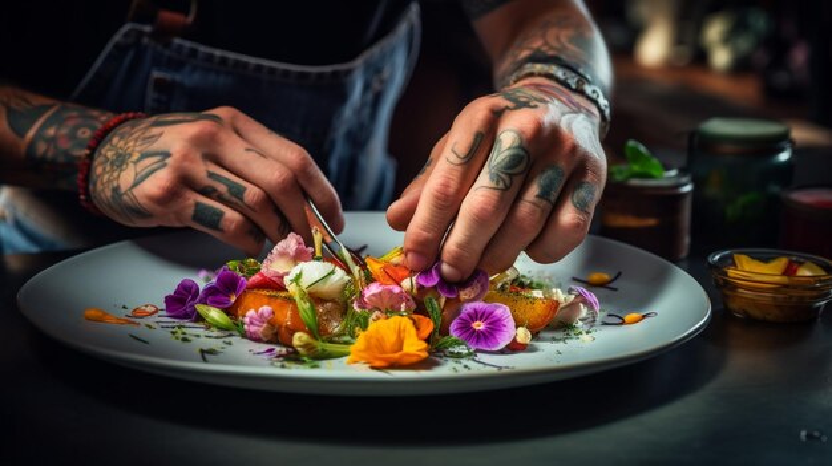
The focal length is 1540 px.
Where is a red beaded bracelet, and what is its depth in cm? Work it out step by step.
Pixel: (92, 152)
Endpoints: (79, 201), (120, 113)
Size in the image = √((120 − 79)² + (201 − 113)²) = 97 px
True size ≈ 8.1 cm
Distance from the camera = focal length × true size / size in the image = 1540 × 8.1 / 97 = 128.6 cm
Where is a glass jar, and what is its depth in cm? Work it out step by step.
Pixel: (739, 181)
Endpoints: (730, 246), (747, 118)
Size in the image = √((747 − 730)² + (246 − 118)²) = 129 px
True size ≈ 11.3 cm
Distance from the camera = focal length × true size / size in the image = 1540 × 11.3 / 129 = 134.9 cm
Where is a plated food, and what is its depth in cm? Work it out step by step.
Pixel: (372, 307)
Endpoints: (165, 299), (596, 319)
Size in the image = √((596 − 165)² + (319 − 299)²) = 431 px
True size ≈ 30.5 cm
Distance from the camera = focal length × true size / size in the image = 1540 × 30.5 / 431 = 109.0 cm
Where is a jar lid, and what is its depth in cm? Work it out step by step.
Pixel: (743, 132)
Endpoints: (698, 130), (790, 133)
Size in the image = √((790 − 698)² + (133 − 130)²) = 92 px
True size ≈ 8.0 cm
Distance from the camera = focal length × true size / size in the image = 1540 × 8.0 / 92 = 133.9 cm
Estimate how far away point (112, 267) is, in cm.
121.1
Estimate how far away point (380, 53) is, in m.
1.653
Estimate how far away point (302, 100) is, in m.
1.583
